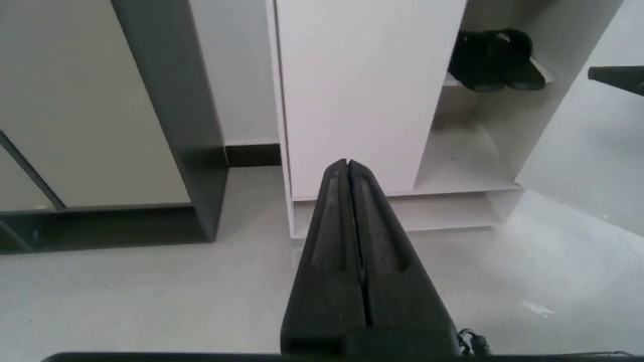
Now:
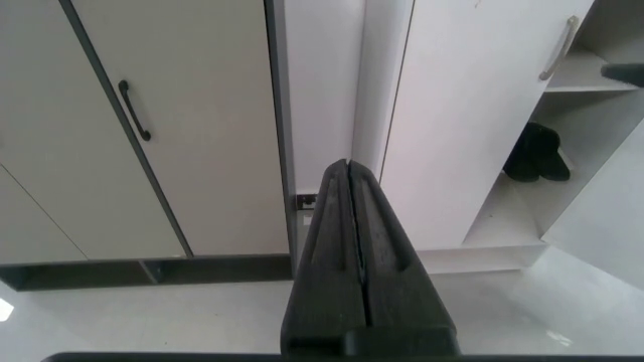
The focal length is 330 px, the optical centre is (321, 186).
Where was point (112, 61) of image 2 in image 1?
out of view
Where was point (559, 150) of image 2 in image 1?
[532, 58]
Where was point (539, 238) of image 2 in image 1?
[512, 181]
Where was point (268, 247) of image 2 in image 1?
[159, 195]
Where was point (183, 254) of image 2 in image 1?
[50, 206]
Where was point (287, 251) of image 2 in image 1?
[187, 200]
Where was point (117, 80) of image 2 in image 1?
out of view
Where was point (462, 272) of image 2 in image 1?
[421, 231]
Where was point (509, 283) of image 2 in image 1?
[479, 243]
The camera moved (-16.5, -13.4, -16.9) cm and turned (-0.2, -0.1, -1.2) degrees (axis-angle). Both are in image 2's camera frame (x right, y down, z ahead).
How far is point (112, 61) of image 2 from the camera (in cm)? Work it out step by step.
In image 1: out of view, so can't triangulate
Estimated depth ≈ 42.5 cm
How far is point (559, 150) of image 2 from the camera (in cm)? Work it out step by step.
In image 1: (532, 58)
Lens distortion: small
Without the rotation = (532, 58) rotated by (0.2, 0.1, 1.2) degrees = (536, 61)
Disparity in y = 61 − 150 = -89 px
Pixels from centre = 61 − 186 = -125 px
Depth = (focal length × move down − pixels from centre × move ahead) ÷ disparity = (330 × (-13.4) − (-125) × (-16.9)) ÷ (-89) = (-4422 − 2112.5) ÷ (-89) = -6534.5 ÷ (-89) = 73.4 cm
